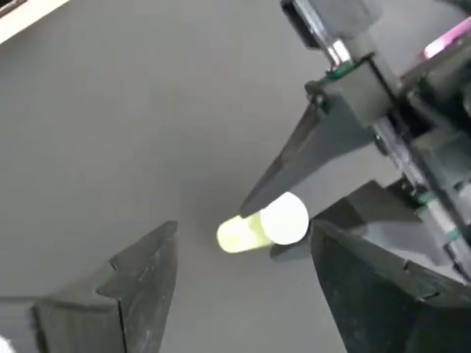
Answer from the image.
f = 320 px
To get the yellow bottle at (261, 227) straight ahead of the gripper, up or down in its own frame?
down

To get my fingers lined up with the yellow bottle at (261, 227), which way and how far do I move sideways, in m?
0.015 m to the right

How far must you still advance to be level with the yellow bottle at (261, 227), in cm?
roughly 5.3 cm

